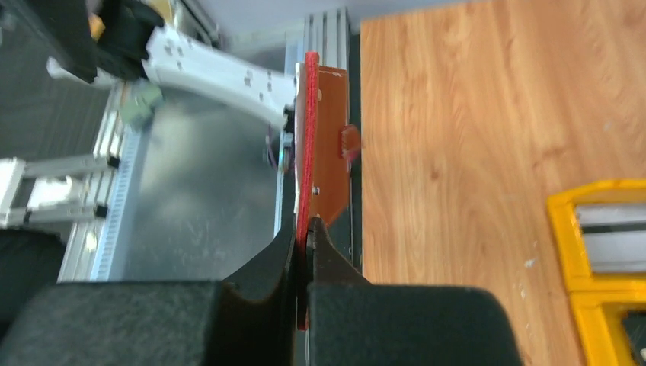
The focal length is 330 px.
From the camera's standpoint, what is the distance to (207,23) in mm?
691

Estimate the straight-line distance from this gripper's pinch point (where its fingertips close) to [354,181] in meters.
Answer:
0.40

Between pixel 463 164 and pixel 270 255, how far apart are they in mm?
471

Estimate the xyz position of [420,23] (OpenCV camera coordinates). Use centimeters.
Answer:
(19.1, -29.9, 61.7)

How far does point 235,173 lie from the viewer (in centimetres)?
61.3

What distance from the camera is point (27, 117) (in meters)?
2.25

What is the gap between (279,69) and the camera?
2.213 feet

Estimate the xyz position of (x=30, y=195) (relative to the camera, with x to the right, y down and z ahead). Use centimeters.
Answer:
(-66.7, 3.3, 74.8)

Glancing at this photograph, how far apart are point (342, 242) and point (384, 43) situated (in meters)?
0.39

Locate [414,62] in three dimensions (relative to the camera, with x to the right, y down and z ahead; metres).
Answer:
(0.170, -0.213, 0.590)

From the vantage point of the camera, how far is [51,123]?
2144mm

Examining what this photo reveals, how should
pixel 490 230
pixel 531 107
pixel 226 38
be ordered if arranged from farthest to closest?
1. pixel 226 38
2. pixel 531 107
3. pixel 490 230

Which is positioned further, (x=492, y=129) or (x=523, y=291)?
(x=492, y=129)

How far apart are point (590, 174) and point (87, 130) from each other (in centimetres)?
241.1

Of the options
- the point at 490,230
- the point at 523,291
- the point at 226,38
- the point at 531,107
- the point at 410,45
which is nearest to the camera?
the point at 523,291

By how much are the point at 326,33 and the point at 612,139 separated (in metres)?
0.52

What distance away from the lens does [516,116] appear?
1.657ft

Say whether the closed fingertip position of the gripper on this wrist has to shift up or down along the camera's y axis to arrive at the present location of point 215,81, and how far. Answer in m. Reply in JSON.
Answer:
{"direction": "up", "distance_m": 0.148}

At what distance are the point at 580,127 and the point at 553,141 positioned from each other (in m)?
0.04

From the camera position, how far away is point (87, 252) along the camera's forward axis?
0.65 metres

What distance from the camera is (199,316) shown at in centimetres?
3.2

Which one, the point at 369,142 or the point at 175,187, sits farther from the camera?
the point at 175,187

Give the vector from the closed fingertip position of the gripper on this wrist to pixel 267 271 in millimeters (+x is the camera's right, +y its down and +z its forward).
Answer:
(-8, 4, -64)

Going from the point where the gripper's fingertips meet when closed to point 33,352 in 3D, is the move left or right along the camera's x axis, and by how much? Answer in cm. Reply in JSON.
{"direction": "left", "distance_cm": 2.0}

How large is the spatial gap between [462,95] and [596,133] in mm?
192

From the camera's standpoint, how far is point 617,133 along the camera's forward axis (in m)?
0.46

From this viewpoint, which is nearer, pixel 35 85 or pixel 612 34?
pixel 612 34
